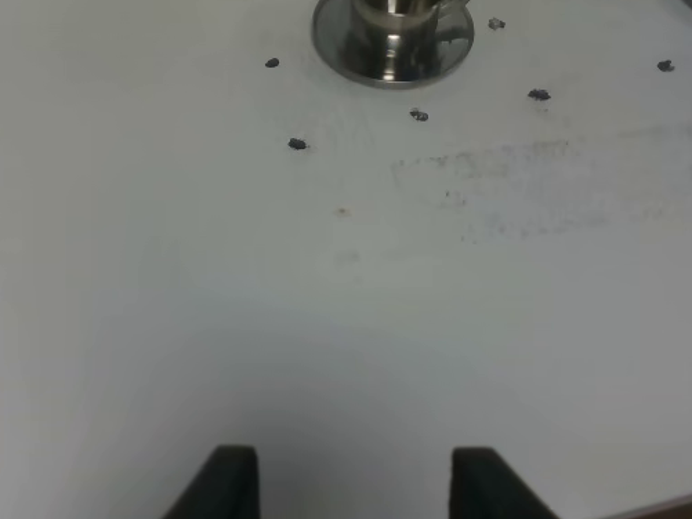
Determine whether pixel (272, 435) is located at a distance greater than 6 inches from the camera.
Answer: yes
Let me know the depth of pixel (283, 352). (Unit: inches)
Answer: approximately 14.4 inches
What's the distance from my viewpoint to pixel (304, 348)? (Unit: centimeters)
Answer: approximately 36.8 centimeters
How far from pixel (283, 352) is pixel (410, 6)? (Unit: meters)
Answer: approximately 0.224 meters
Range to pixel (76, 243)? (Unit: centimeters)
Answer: approximately 39.5 centimeters
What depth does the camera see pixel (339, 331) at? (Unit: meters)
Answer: approximately 0.374 meters
